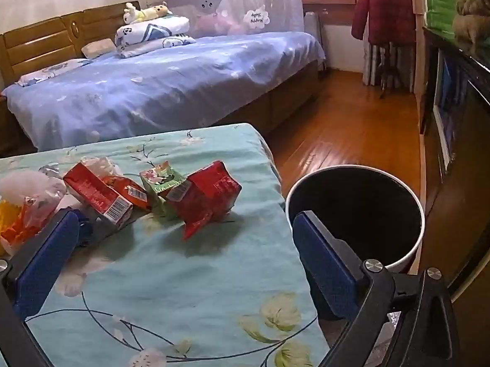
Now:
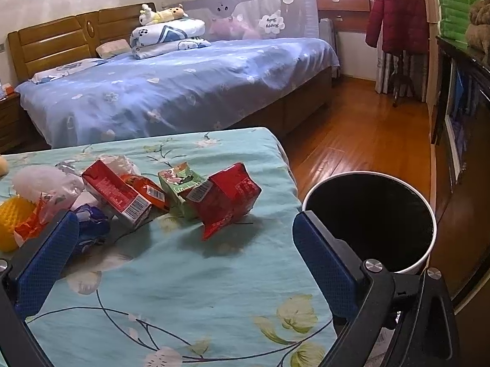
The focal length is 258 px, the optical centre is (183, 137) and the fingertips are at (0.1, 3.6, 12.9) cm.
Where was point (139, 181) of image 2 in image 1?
[120, 182]
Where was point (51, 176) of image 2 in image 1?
[34, 180]
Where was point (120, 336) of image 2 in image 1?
[106, 337]
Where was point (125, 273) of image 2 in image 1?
[109, 275]
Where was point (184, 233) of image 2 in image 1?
[166, 233]
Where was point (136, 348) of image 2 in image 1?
[121, 349]
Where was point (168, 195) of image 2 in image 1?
[150, 195]
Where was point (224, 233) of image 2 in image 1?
[206, 232]
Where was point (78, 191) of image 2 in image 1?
[60, 194]
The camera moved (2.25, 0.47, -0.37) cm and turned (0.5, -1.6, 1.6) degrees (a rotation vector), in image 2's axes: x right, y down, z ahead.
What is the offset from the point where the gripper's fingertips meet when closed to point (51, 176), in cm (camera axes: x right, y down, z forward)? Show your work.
Same point in image 1: (34, 180)
Lens distortion: too large to triangulate
Depth by eye ≈ 30.6 cm
Right of the camera ≈ -17.6 cm
Down from the camera ≈ 5.2 cm
From the fingertips = (right, down, depth) − fingertips = (-17.6, 5.2, 30.6) − (0.1, 3.6, 12.9) = (-17.7, 1.6, 17.7) cm
Between the fingers? no
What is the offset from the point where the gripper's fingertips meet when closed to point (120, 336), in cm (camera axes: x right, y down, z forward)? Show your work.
Same point in image 1: (106, 337)
Lens distortion: too large to triangulate
Depth by eye ≈ 17.1 cm
Right of the camera ≈ -5.5 cm
Down from the camera ≈ 17.4 cm
From the fingertips = (right, down, depth) − fingertips = (-5.5, 17.4, 17.1) − (0.1, 3.6, 12.9) = (-5.6, 13.8, 4.2) cm
Between the fingers? no
